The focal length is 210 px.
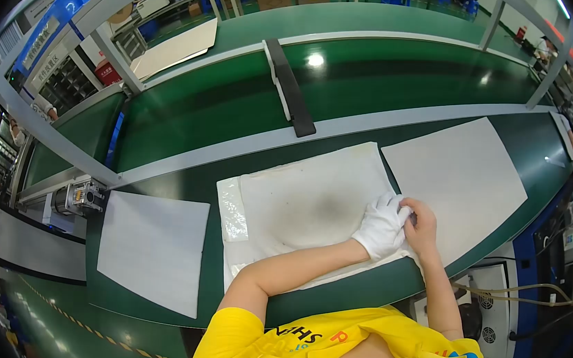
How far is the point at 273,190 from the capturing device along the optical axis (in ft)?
1.480

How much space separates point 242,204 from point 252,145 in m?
0.146

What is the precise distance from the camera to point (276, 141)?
50.4cm

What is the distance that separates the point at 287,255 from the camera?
0.390 metres

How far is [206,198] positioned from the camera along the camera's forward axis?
47.5 centimetres

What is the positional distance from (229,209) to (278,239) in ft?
0.394

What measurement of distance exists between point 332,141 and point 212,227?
339 mm

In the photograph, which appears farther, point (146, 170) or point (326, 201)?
point (146, 170)

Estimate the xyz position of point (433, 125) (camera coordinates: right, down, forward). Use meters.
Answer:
(0.403, -0.144, 0.469)

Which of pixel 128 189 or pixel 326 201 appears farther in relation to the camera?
pixel 128 189

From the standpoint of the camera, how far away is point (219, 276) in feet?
1.306

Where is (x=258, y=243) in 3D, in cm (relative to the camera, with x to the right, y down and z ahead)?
(-5.8, 13.1, 41.6)

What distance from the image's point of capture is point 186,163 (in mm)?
520

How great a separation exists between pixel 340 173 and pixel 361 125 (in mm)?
143

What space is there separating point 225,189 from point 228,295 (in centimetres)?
22.8

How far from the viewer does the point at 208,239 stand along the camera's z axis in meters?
0.431

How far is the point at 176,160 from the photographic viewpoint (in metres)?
0.537

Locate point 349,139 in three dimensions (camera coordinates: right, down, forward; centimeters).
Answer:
(14.9, -9.2, 48.3)

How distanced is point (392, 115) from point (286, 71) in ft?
1.078

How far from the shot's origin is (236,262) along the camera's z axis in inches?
16.06
